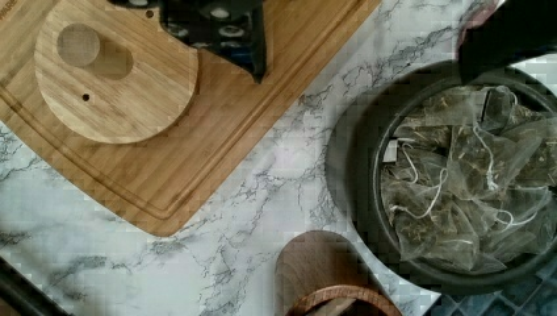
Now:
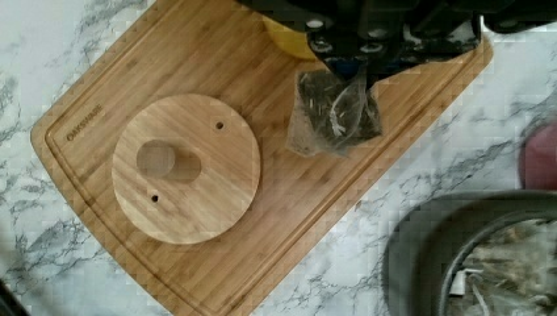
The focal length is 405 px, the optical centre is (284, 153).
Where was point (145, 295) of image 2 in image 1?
[88, 200]
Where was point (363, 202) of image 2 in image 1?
[306, 95]
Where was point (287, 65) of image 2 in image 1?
out of view
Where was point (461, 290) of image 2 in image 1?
[394, 157]
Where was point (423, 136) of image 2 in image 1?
[365, 25]
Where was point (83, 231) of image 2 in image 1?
[13, 140]
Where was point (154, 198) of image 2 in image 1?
[85, 96]
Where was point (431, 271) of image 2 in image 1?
[367, 142]
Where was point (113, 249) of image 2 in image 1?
[48, 155]
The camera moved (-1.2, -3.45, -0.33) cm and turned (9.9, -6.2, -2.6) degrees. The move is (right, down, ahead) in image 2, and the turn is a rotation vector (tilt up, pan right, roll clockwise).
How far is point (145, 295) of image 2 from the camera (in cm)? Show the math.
Match in image 1: (88, 200)
Lens distortion: small
With the camera's turn undone = (88, 200) rotated by (-9.9, 6.2, 2.6) degrees = (131, 261)
Shift in y = 261 - 295 = -34 px
Pixels from centre = 261 - 153 = 108 px
Depth = (focal length · move down - pixels from centre · move ahead) / shift = (405 · (-3.45) - 108 · (-0.33)) / (-34) = (-1397.25 - (-35.64)) / (-34) = -1361.61 / (-34) = 40.0 cm
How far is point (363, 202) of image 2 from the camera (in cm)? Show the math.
Match in image 1: (306, 95)
Lens distortion: small
With the camera's turn undone = (306, 95) rotated by (-9.9, 6.2, 2.6) degrees = (351, 167)
Shift in y = 167 - 202 = -35 px
Pixels from centre = 167 - 153 = 14 px
Depth = (focal length · move down - pixels from centre · move ahead) / shift = (405 · (-3.45) - 14 · (-0.33)) / (-35) = (-1397.25 - (-4.62)) / (-35) = -1392.63 / (-35) = 39.8 cm
